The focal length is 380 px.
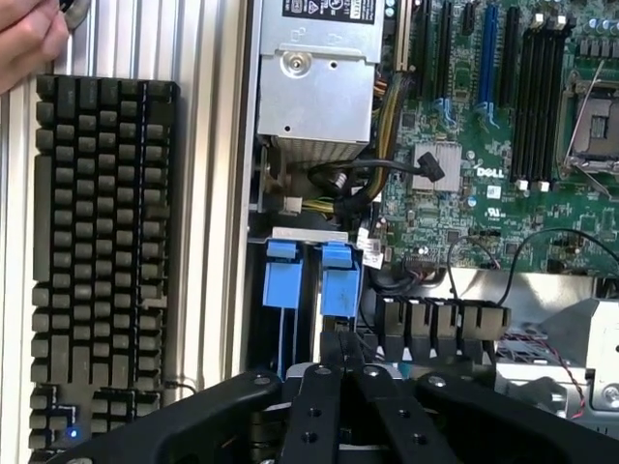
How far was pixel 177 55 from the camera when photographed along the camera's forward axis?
36.9cm

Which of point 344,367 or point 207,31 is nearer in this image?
point 344,367

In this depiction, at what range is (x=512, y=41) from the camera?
0.350 meters

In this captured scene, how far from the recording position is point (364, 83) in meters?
0.209

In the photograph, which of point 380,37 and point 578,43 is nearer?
point 380,37

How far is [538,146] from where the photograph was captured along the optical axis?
35.7 cm

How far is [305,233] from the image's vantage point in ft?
0.730

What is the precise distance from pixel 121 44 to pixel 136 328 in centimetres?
27.5

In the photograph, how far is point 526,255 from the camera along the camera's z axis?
371mm

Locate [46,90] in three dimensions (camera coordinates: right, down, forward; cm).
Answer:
(-23.5, -13.1, 33.7)

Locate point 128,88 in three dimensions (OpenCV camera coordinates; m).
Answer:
(-0.160, -0.131, 0.335)

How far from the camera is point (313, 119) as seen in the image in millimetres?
210

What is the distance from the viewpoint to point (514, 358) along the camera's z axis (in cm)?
30.0

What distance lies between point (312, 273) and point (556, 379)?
0.700 feet

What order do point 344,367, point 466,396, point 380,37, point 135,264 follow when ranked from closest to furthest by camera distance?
1. point 466,396
2. point 344,367
3. point 380,37
4. point 135,264

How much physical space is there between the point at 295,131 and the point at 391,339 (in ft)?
0.572

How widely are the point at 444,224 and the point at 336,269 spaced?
0.606 ft

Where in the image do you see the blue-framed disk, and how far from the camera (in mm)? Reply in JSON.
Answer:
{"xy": [338, 283], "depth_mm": 224}
